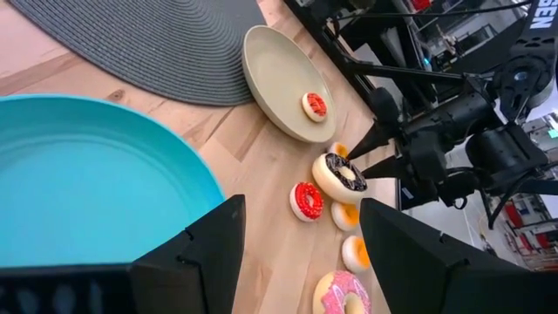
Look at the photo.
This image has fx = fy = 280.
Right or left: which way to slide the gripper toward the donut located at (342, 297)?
right
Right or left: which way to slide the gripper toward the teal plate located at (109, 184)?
left
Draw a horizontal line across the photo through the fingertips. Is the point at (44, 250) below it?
Yes.
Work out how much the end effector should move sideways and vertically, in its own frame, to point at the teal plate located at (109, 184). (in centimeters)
Move the gripper 13.6 centimeters to the left and 3.1 centimeters down.
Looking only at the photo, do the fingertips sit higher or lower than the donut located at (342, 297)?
The fingertips are higher in the photo.
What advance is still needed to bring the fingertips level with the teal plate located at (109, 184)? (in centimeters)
Around 8.9 centimeters to go.
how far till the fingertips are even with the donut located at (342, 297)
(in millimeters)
Close to 131 millimeters.
